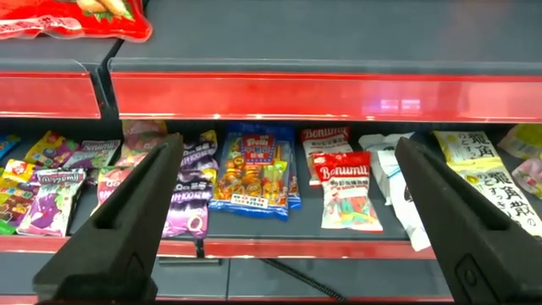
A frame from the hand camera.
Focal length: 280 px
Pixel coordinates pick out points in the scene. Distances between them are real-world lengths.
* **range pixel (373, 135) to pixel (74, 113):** 0.603 meters
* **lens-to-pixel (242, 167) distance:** 0.592 meters
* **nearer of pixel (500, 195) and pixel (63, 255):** pixel (63, 255)
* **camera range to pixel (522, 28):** 0.263 meters
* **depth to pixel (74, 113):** 0.241 meters
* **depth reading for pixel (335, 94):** 0.232 meters
